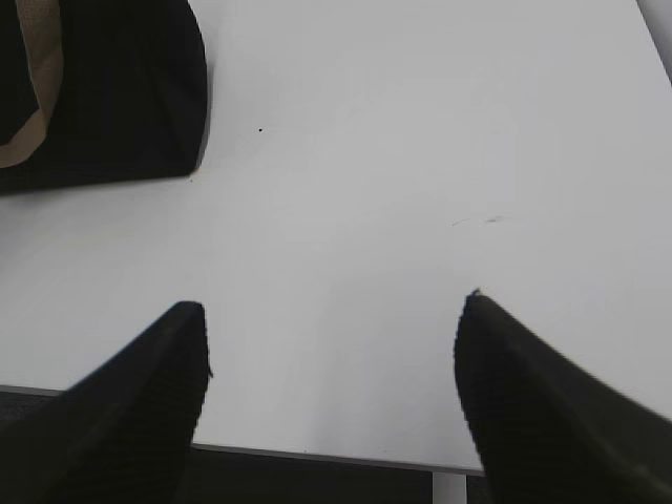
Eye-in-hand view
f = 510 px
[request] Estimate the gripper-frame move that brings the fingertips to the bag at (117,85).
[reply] left by 0.151 meters, then up by 0.015 meters, then forward by 0.292 meters
